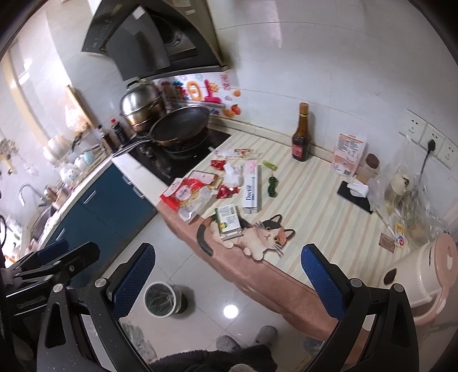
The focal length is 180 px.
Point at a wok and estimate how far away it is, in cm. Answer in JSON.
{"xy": [180, 126], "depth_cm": 83.6}
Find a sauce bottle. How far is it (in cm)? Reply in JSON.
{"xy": [301, 134], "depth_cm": 57.9}
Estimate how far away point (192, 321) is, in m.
0.990
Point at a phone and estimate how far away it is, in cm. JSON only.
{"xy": [355, 196], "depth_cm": 49.6}
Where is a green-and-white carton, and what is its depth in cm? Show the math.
Position in the image: (228, 221)
Edges: (218, 224), (239, 219)
Size in pixels = sqrt((239 - 218)**2 + (224 - 219)**2) = 22 px
True size ~ 6.6 cm
Distance = focal length * true size / size in pixels = 180 * 6.6 / 22 = 54.0 cm
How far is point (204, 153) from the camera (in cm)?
79.3
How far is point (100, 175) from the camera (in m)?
1.002
